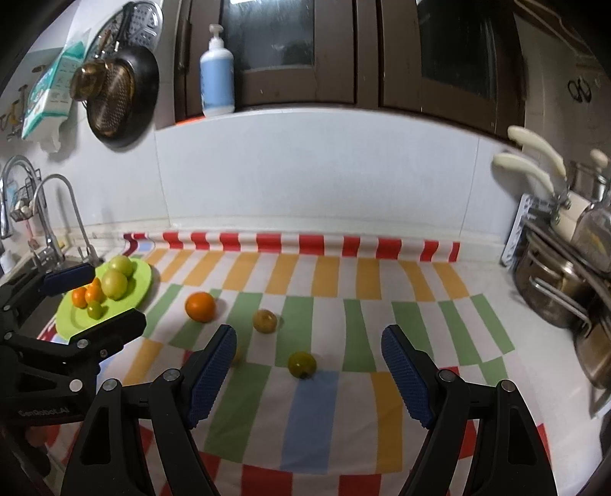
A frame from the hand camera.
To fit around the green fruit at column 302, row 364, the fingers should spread 2.9 centimeters.
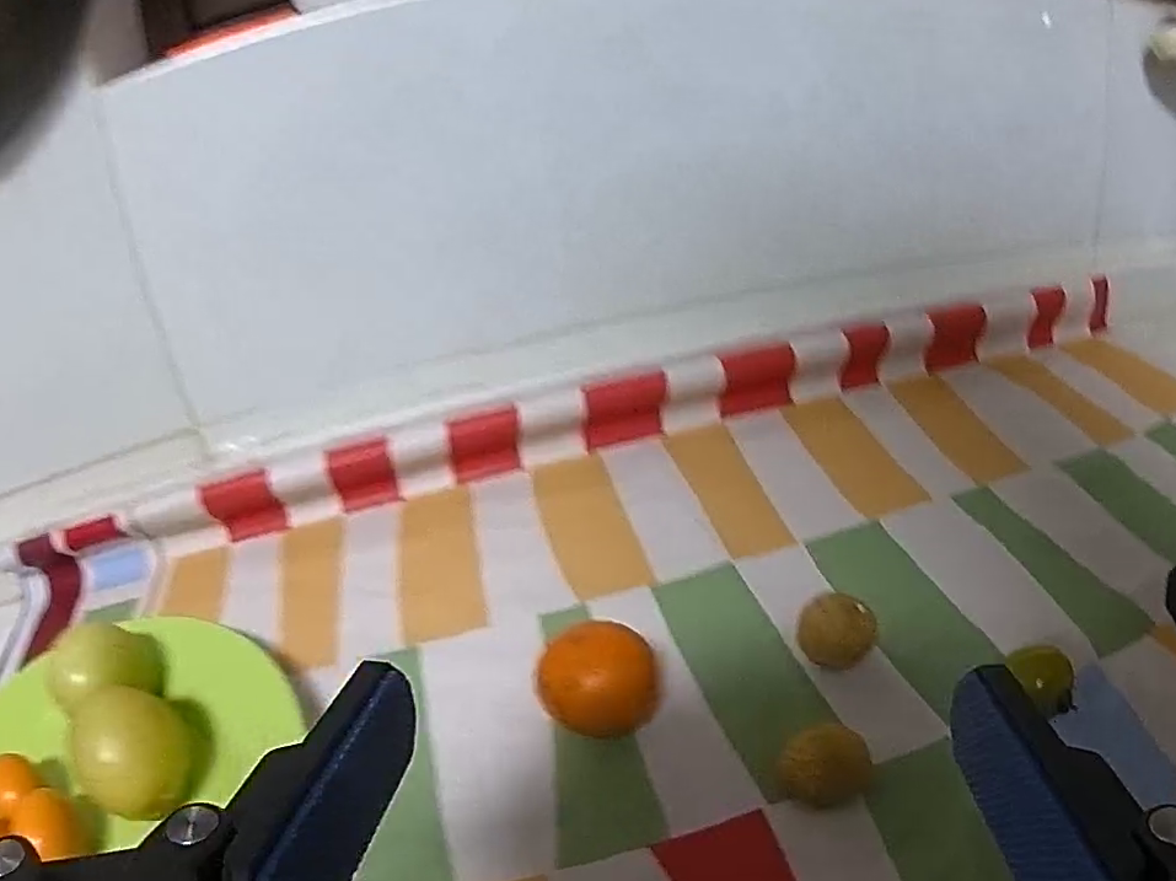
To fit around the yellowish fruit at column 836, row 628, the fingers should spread 2.9 centimeters.
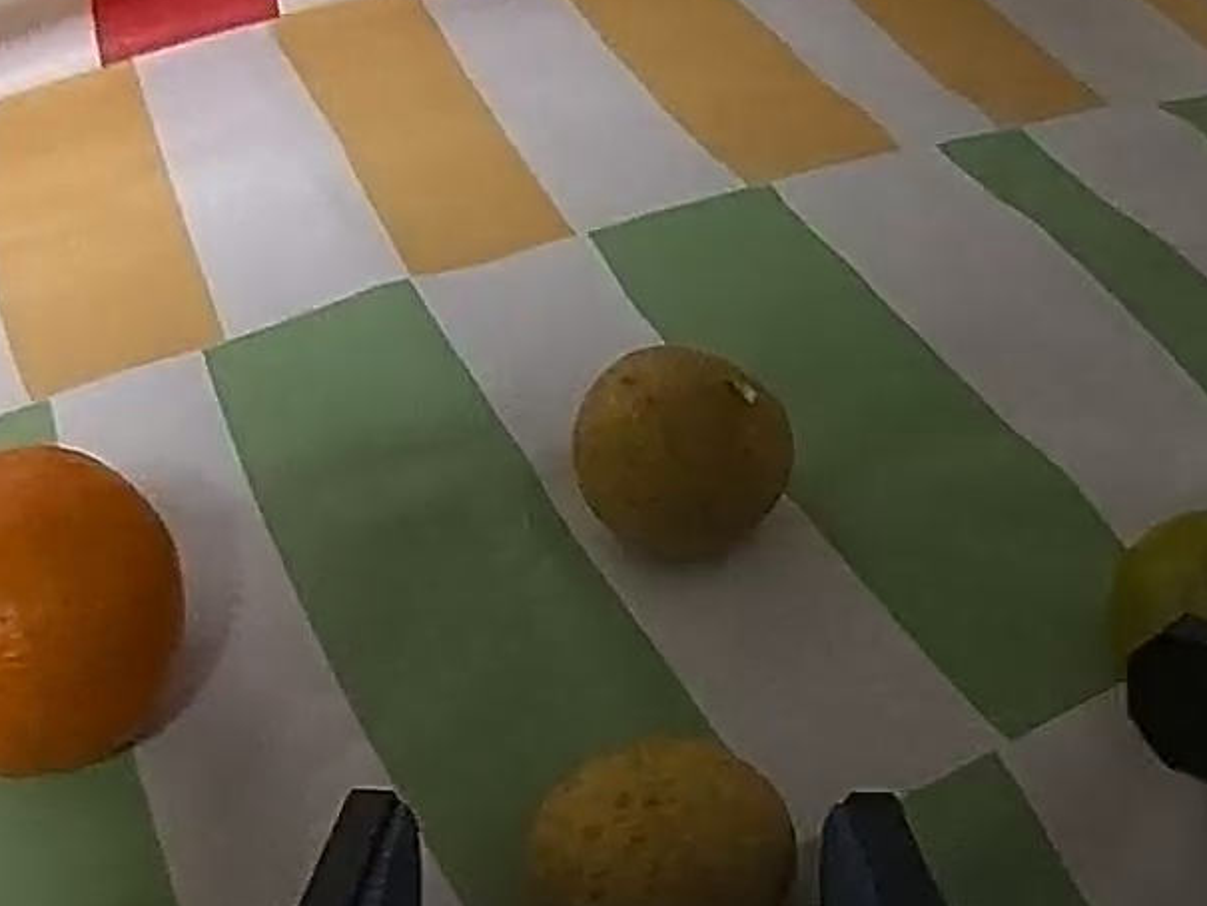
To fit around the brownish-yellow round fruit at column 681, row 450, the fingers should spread 2.9 centimeters.
